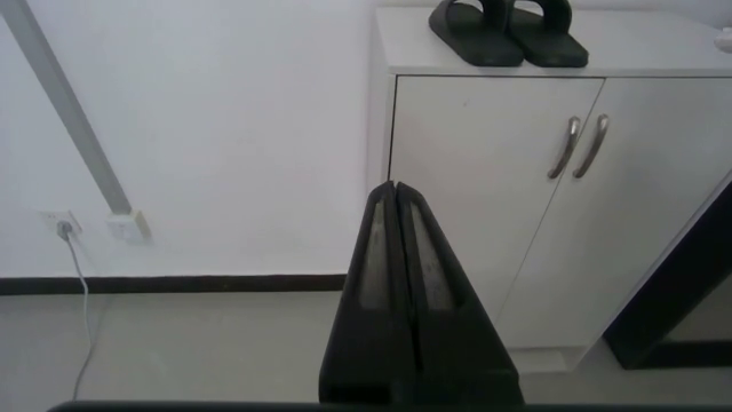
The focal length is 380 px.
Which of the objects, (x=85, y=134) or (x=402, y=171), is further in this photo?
(x=85, y=134)

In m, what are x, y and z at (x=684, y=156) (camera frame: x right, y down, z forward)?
(0.490, -0.084, 0.559)

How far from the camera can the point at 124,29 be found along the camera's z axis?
0.677m

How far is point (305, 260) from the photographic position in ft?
3.604

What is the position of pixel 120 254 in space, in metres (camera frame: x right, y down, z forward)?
(-0.693, 0.123, 1.042)

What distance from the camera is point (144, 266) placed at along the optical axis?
42.36 inches

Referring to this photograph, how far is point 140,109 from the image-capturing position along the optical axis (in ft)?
2.538

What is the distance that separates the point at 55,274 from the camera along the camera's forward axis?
1.079 metres

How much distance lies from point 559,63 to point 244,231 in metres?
0.834

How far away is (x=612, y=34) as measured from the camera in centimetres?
56.5

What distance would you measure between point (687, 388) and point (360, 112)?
1190 millimetres

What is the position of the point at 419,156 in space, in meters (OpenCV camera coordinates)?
(0.076, -0.077, 0.521)

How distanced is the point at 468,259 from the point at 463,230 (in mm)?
81

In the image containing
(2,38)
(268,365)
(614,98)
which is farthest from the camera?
(268,365)

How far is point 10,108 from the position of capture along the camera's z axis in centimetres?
75.8

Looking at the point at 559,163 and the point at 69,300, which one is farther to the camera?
the point at 69,300

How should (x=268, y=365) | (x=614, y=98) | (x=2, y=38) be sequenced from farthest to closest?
(x=268, y=365) > (x=2, y=38) > (x=614, y=98)

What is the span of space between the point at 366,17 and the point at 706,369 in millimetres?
1351

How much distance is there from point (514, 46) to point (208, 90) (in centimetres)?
59.0

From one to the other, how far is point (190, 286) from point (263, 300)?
0.737 ft

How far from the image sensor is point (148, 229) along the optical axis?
0.985 meters

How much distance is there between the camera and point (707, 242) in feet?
2.559
